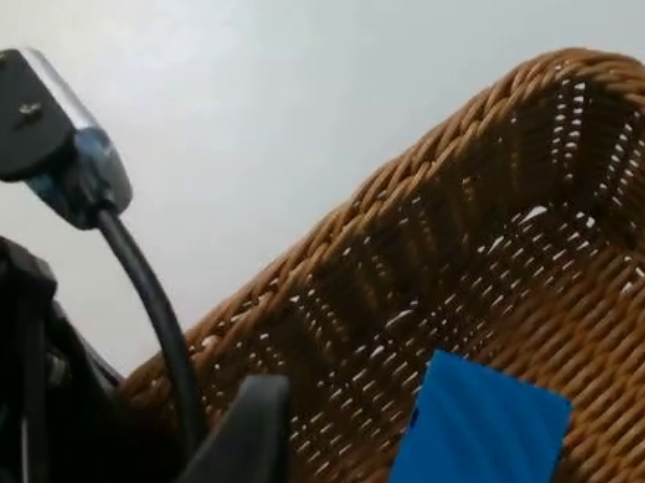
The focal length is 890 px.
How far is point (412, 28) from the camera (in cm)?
55.2
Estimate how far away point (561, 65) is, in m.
0.369
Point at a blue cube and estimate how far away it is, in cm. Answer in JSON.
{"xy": [482, 441], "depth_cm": 32.2}
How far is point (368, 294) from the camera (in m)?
0.390
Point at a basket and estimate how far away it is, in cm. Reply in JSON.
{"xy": [573, 238], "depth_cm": 43.2}
